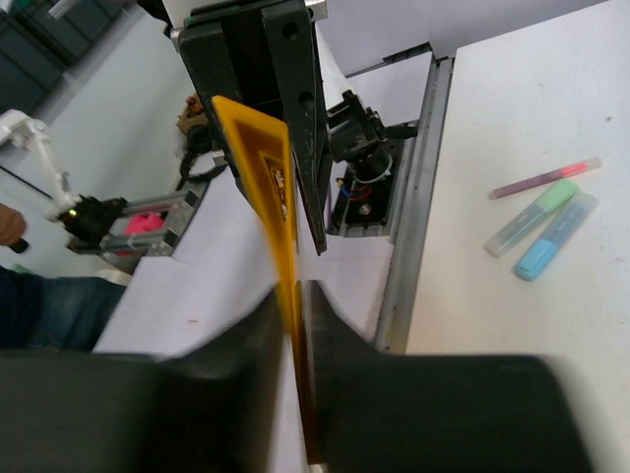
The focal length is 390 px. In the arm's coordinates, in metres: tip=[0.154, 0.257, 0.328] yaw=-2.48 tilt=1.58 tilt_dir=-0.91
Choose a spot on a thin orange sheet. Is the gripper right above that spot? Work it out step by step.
Thin orange sheet: at (261, 168)
Going straight down, the gripper lands at: (462, 447)
Offset right in the picture ≈ 0.018 m (measured in the arm's xy plane; from this camera angle, the point appears left of the landing spot)
Offset up in the picture ≈ 0.001 m
Picture right, in the arm's axes = (cos(yaw), sin(yaw)) = (cos(-2.48), sin(-2.48)) = (-0.789, -0.614)
Picture up, in the arm's axes = (-sin(yaw), cos(yaw)) = (0.614, -0.789)
Move = offset right × picture right + offset up × picture up = 0.018 × (-0.789, -0.614) + 0.001 × (0.614, -0.789) = (-0.014, -0.012) m
Target = tip + move = (0.154, 0.257) + (-0.014, -0.012) = (0.140, 0.245) m
Length of the move = √((-0.014)² + (-0.012)²) = 0.018 m
Lined up (within 0.02 m)? 0.018 < 0.02, so yes
